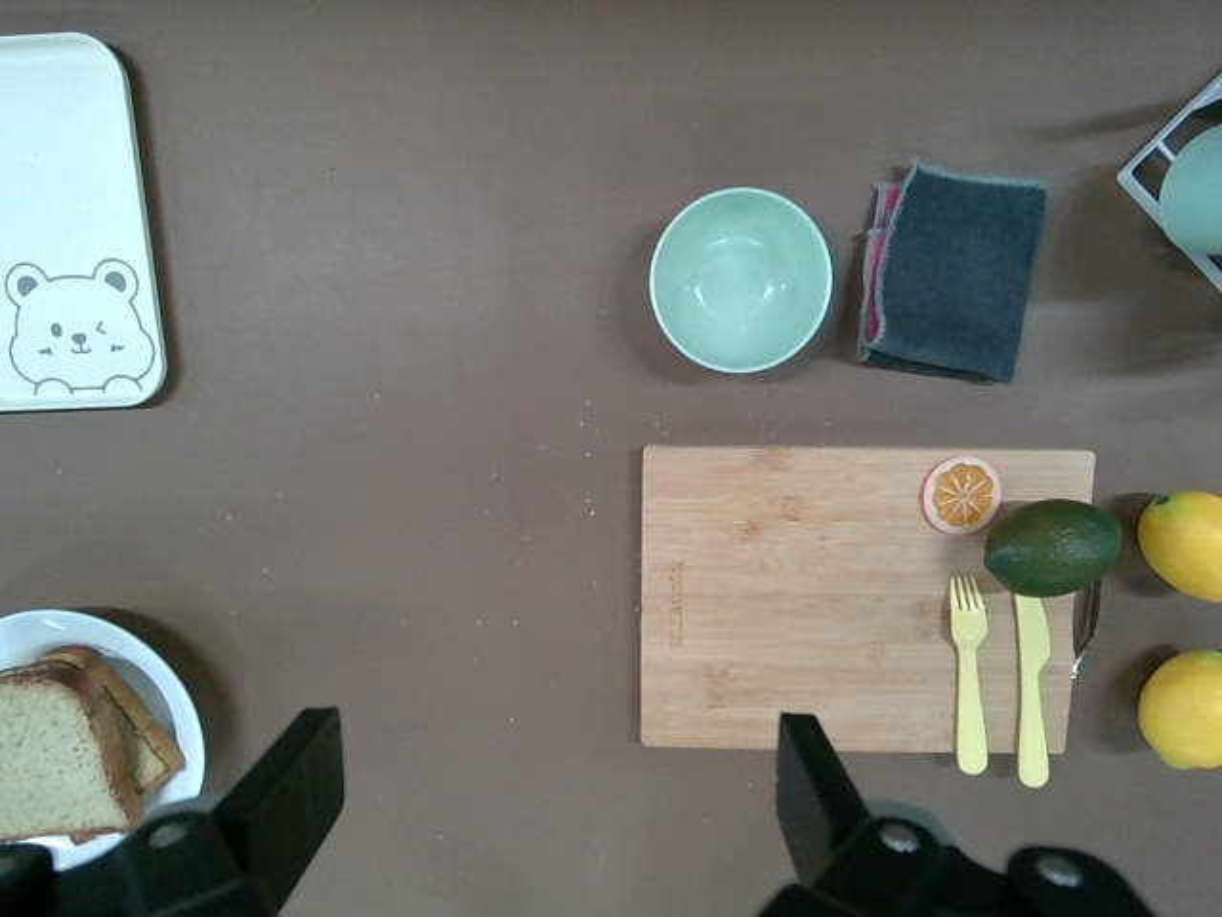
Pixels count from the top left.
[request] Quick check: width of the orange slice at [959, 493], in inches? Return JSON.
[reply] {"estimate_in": 2.3}
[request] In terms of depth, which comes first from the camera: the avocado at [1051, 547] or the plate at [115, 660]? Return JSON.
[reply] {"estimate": "avocado"}
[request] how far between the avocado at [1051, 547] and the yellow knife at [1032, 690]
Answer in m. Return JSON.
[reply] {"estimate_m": 0.141}
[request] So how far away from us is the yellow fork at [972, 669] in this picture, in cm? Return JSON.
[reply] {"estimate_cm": 55.6}
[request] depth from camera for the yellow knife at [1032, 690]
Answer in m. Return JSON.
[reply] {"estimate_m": 0.558}
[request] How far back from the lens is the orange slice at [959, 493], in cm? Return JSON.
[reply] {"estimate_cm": 53.8}
